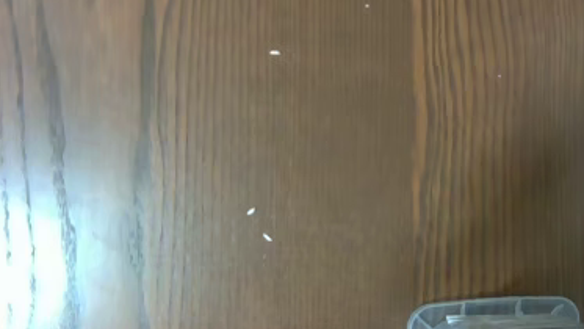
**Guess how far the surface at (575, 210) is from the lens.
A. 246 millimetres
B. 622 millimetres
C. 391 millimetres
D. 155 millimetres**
C.

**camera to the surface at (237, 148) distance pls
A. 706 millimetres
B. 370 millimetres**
B.

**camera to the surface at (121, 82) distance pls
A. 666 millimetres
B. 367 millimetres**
B.

